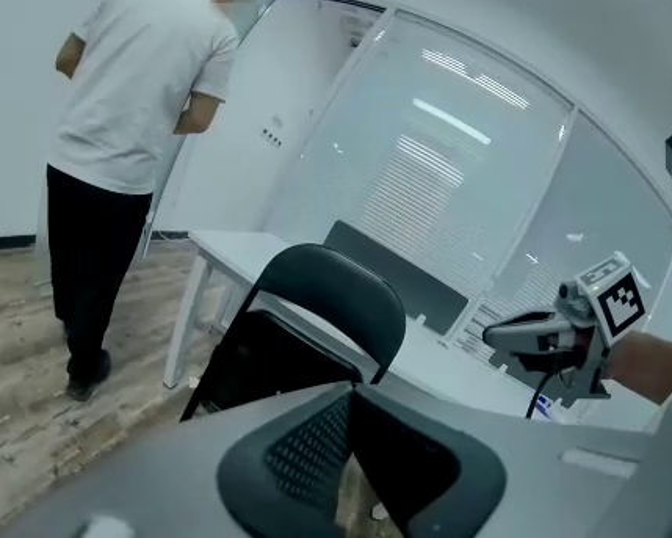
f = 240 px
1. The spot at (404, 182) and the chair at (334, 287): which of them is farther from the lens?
spot at (404, 182)
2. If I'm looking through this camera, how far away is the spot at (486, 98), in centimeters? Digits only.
91.2
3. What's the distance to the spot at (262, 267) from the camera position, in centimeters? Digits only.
73.1
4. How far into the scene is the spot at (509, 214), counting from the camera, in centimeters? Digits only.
96.3
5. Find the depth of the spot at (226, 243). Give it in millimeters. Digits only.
742
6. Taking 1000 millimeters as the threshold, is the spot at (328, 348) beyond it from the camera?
No.
